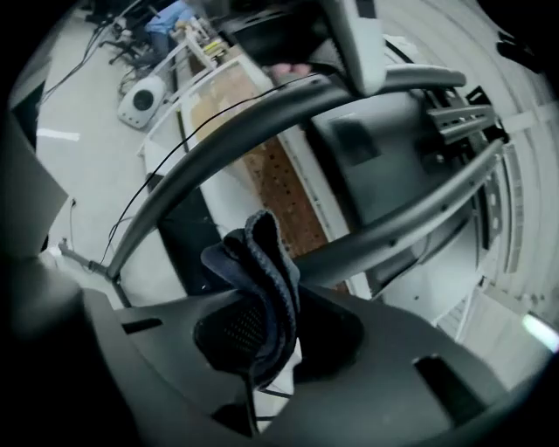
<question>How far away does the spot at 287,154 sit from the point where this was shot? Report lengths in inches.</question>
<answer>40.8 inches</answer>
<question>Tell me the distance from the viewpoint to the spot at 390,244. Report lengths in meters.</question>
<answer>0.120 meters</answer>
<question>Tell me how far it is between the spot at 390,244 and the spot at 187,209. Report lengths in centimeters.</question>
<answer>46.8 centimeters</answer>
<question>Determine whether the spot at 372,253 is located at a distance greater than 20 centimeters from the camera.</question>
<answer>No</answer>
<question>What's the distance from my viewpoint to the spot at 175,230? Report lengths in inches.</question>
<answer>10.9 inches</answer>
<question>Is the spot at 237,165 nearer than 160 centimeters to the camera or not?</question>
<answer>Yes</answer>
